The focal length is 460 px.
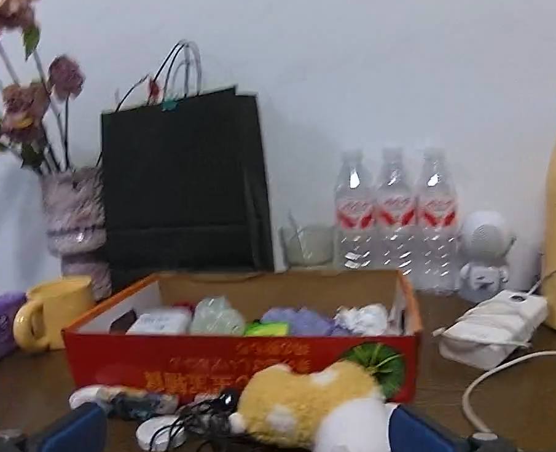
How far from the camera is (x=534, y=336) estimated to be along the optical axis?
47.5cm

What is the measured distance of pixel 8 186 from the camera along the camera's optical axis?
0.906 metres

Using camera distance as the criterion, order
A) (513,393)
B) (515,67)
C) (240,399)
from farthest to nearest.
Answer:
(515,67) → (513,393) → (240,399)

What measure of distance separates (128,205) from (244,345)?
0.424 meters

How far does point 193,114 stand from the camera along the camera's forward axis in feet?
2.173

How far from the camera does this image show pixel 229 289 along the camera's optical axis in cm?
59.8

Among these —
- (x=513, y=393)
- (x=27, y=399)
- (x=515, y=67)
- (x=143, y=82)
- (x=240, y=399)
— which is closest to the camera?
(x=240, y=399)

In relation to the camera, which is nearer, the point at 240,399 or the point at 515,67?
the point at 240,399

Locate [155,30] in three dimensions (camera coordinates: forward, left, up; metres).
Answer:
(0.765, 0.214, 0.365)

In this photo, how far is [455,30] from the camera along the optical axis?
25.49 inches

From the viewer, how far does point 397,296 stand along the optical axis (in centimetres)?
53.7

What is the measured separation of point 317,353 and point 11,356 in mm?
429

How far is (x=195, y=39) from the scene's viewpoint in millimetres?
751

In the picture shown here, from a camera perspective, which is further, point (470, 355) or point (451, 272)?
point (451, 272)

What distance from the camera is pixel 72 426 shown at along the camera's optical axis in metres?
0.098

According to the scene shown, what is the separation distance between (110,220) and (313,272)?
1.162 ft

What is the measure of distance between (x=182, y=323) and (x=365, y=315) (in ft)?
0.692

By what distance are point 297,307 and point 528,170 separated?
16.99 inches

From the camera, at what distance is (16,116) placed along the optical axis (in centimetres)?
62.0

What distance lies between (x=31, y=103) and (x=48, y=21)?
1.066 ft

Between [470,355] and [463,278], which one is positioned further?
[463,278]

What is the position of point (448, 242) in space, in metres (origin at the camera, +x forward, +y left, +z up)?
(0.657, -0.257, -0.019)

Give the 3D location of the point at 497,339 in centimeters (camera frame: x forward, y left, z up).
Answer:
(41.2, -22.2, -10.5)
